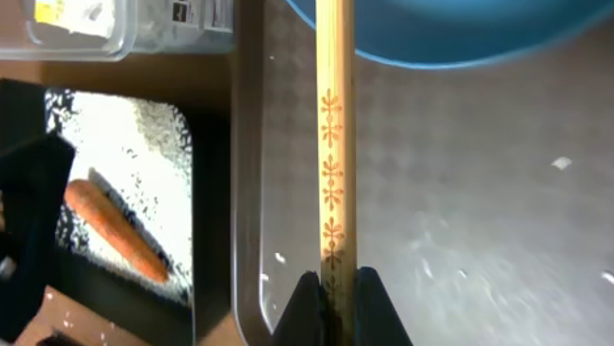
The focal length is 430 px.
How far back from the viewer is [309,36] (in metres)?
0.253

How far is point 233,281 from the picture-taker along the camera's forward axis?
30.4cm

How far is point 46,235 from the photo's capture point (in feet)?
0.647

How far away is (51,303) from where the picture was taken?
0.503 m

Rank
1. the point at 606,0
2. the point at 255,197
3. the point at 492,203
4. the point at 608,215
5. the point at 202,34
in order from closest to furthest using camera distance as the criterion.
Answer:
the point at 606,0
the point at 608,215
the point at 492,203
the point at 202,34
the point at 255,197

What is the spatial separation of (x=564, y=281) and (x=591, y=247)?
2.1 cm

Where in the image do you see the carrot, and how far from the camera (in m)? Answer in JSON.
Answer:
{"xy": [115, 232], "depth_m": 0.368}

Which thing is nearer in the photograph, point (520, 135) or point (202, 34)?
point (520, 135)

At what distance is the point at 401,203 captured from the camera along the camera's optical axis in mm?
239

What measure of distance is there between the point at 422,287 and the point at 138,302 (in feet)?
0.845

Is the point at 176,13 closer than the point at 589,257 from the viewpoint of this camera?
No

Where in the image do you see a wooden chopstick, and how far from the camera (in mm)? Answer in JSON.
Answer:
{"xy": [333, 114], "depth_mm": 84}

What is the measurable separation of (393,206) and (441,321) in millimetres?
70

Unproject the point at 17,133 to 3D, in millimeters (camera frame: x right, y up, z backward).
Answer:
(-282, 39, -423)

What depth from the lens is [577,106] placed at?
0.183 m

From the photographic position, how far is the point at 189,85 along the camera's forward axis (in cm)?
31.7

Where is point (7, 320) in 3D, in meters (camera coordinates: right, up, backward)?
(-0.124, -0.061, -0.184)

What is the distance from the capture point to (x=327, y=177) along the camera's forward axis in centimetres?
8.6

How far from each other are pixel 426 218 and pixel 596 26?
0.121 metres
